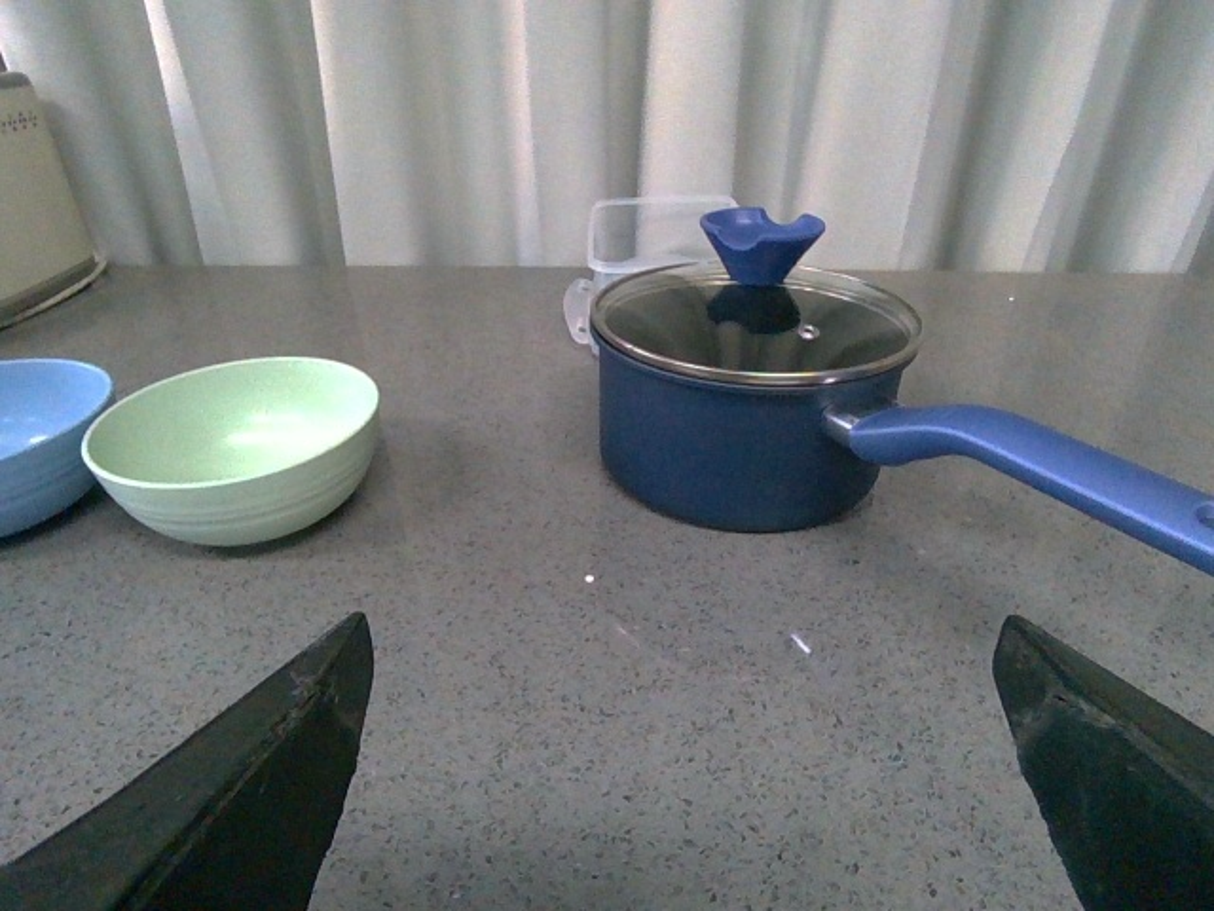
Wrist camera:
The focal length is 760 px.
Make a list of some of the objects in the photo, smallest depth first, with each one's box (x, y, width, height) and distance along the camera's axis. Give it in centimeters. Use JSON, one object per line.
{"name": "blue saucepan with lid", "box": [590, 209, 624, 364], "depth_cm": 33.4}
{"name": "light green bowl", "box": [82, 357, 297, 190], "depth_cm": 42.7}
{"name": "light blue bowl", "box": [0, 359, 112, 178], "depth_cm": 43.9}
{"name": "clear plastic container", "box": [563, 195, 175, 149], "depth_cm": 75.2}

